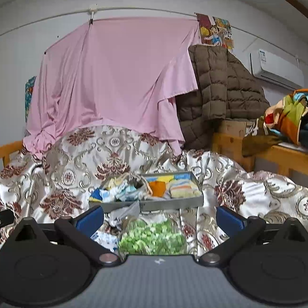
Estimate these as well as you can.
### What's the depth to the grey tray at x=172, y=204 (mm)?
488 mm.

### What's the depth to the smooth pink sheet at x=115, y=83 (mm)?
1194 mm.

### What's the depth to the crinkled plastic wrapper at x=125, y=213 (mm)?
421 mm.

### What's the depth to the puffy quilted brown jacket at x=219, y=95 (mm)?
783 mm.

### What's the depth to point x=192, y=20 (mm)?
1214 mm.

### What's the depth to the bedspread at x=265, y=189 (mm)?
372 mm.

